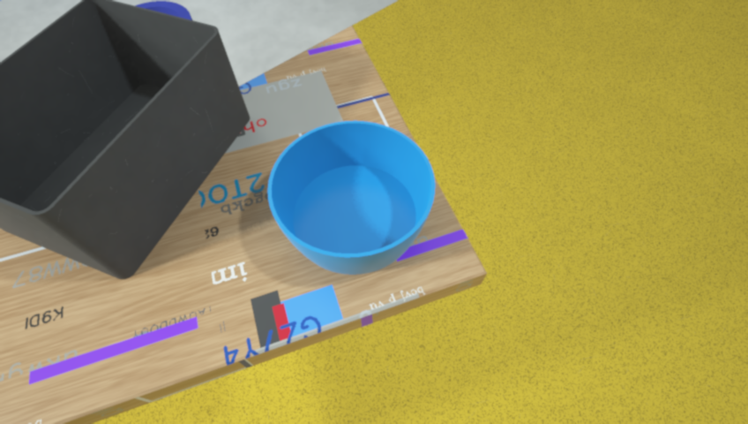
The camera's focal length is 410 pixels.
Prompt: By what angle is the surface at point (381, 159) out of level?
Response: 77 deg

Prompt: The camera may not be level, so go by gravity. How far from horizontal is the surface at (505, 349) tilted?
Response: 0 deg

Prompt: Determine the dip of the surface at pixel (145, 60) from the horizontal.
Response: 90 deg

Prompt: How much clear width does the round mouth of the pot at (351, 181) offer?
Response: 13.4 cm

